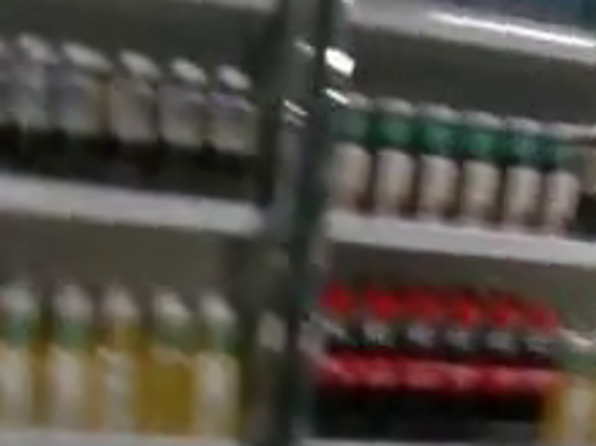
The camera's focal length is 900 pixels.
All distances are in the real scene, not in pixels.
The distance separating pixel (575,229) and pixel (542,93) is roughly 0.34 m.
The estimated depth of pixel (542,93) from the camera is 1.74 m.
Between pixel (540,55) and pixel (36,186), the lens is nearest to pixel (36,186).
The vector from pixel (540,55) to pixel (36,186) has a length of 0.84 m.
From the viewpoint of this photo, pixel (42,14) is 1.50 m away.
